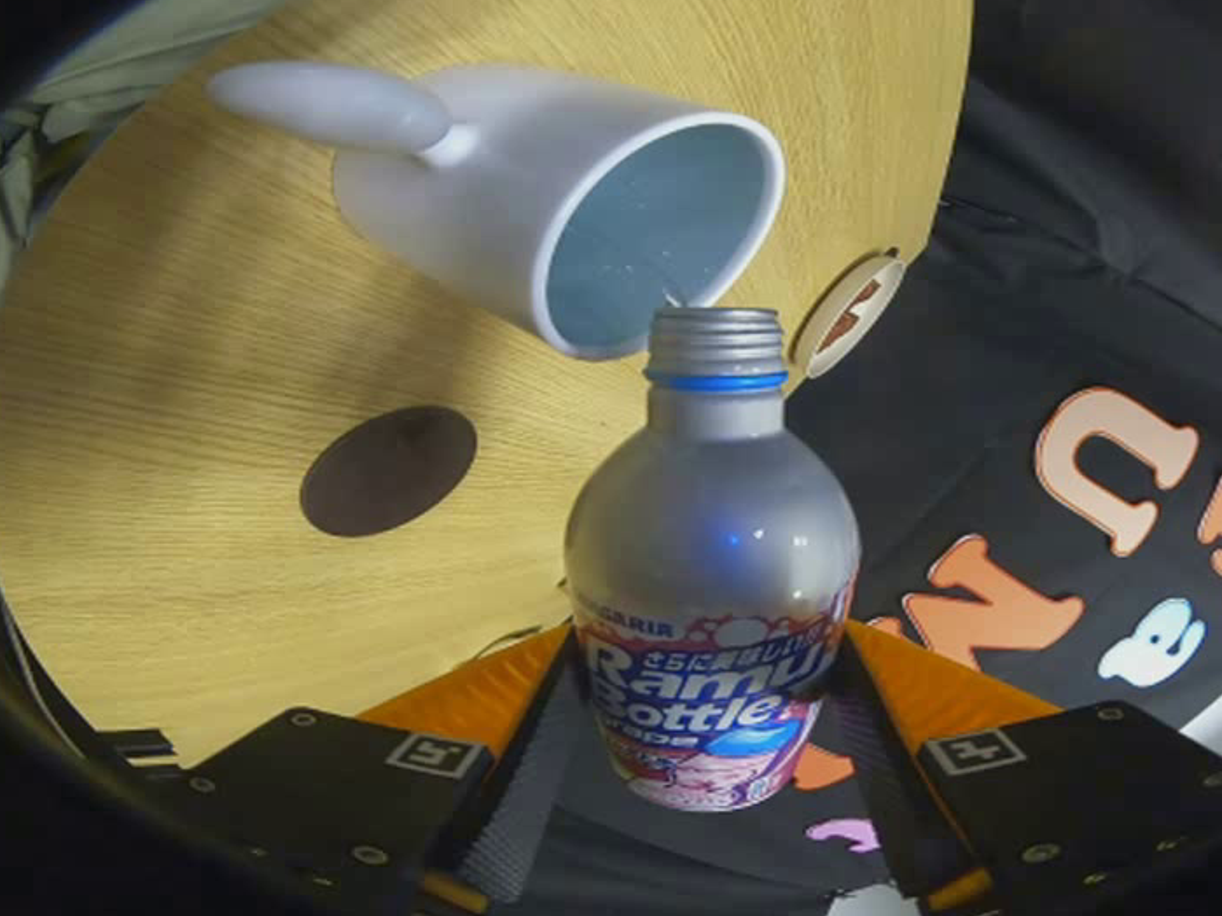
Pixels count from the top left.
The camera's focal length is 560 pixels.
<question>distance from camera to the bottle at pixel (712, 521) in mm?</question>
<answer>About 101 millimetres</answer>
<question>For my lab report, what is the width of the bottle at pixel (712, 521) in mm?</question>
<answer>About 60 millimetres</answer>
